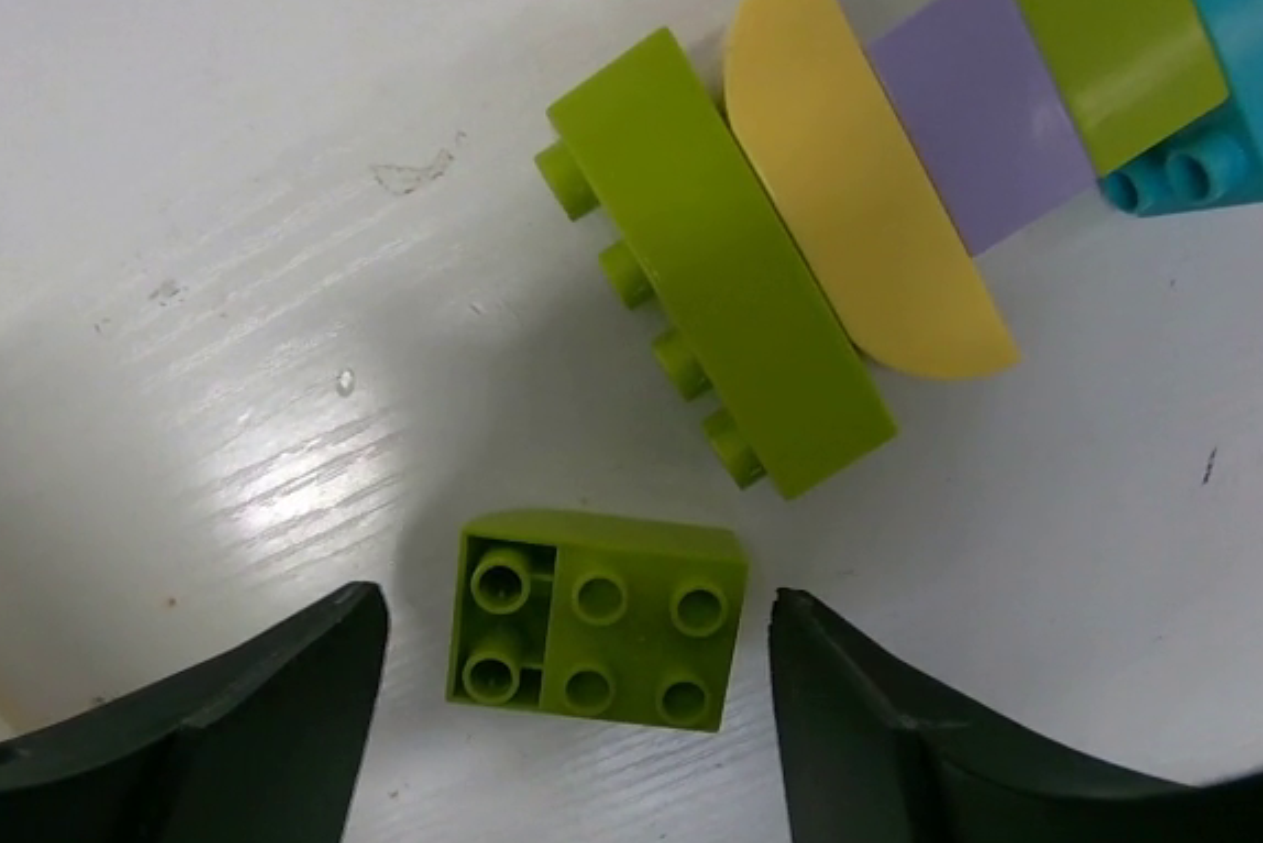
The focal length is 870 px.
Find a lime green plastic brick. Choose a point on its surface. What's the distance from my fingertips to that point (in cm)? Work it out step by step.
Where the fingertips would meet: at (563, 608), depth ~ 14.9 cm
Lime green plastic brick: at (645, 150), depth ~ 11.3 cm
Forward = object depth - fingertip depth = 11.3 - 14.9 = -3.6 cm
Right of the fingertips ~ 1.2 cm
Down from the fingertips ~ -6.4 cm
Distance = sqrt(forward**2 + right**2 + down**2) = sqrt((-3.6)**2 + 1.2**2 + (-6.4)**2) = 7.4 cm
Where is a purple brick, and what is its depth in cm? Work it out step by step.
Location: (962, 73)
Edge pixels: (913, 145), (1051, 76)
Span in pixels = sqrt((1051 - 913)**2 + (145 - 76)**2) = 154 px
Real span ~ 1.9 cm
Depth = focal length * real span / span in pixels = 870 * 1.9 / 154 = 10.7 cm
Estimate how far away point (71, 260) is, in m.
0.15
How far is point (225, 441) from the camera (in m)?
0.15
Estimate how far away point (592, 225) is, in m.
0.14
